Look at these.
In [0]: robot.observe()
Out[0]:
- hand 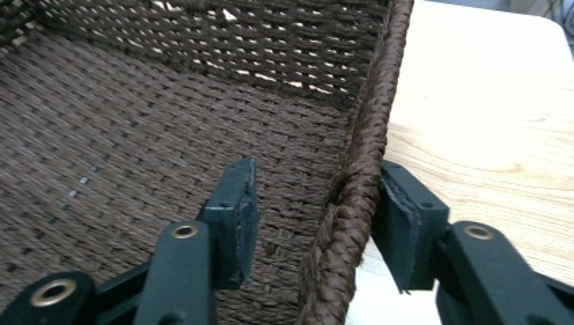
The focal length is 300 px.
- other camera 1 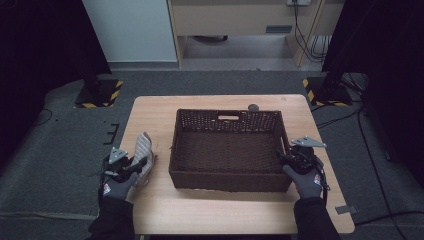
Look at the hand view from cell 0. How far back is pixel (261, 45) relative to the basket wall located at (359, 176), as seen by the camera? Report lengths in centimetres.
Approximately 15.4 centimeters.
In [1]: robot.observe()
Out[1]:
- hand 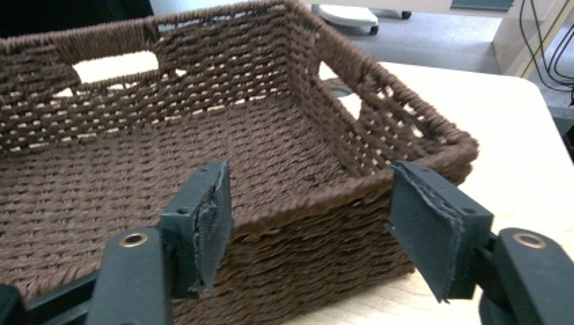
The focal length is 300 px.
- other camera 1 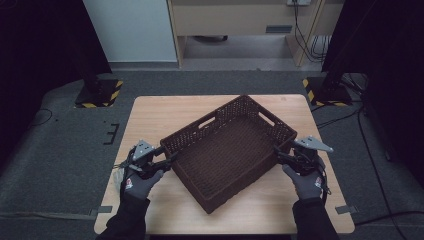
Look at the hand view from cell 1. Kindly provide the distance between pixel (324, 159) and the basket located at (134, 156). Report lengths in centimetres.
Approximately 20.1 centimeters.
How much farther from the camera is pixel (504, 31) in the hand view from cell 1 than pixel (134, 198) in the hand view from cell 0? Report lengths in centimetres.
132.6 centimeters.
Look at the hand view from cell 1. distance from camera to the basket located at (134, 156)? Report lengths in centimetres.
Approximately 31.3 centimeters.
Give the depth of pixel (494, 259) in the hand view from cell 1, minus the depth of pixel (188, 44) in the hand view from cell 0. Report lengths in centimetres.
-20.2 centimeters.
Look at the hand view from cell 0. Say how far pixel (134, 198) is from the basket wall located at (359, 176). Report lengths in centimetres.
Approximately 18.0 centimeters.
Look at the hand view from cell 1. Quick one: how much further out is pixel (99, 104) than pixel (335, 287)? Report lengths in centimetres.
Approximately 12.6 centimeters.
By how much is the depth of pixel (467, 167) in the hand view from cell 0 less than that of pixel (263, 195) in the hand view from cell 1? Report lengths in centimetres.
4.3 centimeters.
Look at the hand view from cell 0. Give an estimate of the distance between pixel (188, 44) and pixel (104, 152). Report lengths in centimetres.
Approximately 11.9 centimeters.
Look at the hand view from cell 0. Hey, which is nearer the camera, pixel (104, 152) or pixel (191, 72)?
Pixel (104, 152).
